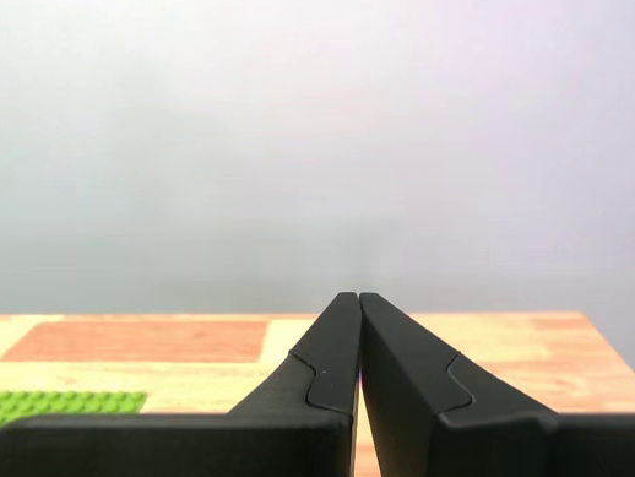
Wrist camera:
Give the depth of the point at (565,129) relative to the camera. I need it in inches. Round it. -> 39 in
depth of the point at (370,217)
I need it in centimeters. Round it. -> 109 cm
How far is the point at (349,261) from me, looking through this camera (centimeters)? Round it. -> 113 cm
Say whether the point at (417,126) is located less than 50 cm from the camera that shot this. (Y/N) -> N
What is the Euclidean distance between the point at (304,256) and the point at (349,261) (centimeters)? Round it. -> 11 cm
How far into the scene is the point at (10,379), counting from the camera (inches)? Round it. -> 19 in
